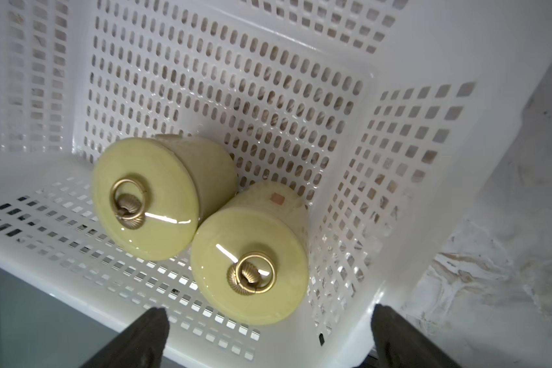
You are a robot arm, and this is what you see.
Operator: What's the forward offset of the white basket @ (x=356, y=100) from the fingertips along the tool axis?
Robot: 14 centimetres.
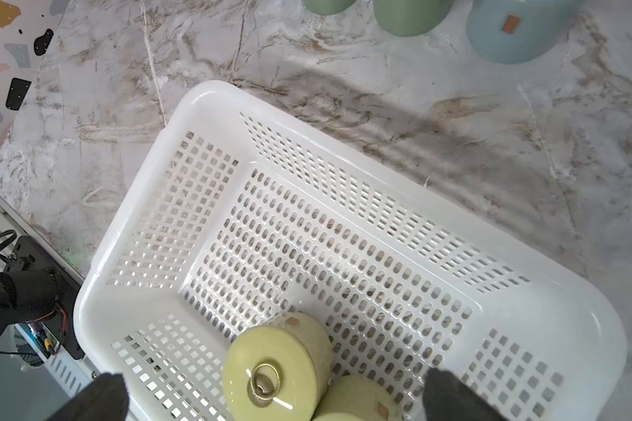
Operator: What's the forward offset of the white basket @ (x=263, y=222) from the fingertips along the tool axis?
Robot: 25 centimetres.
